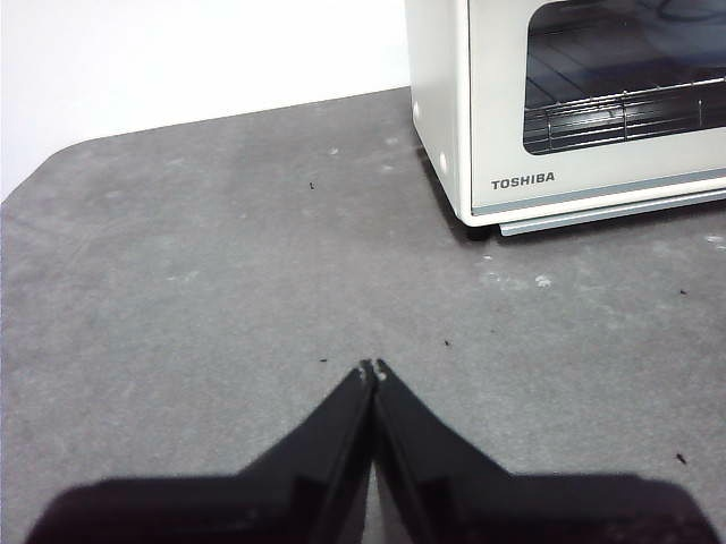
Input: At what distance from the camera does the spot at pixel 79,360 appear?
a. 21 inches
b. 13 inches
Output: b
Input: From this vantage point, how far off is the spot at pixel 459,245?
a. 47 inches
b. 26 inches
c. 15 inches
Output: c
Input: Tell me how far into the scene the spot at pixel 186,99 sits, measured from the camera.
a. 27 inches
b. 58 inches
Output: a
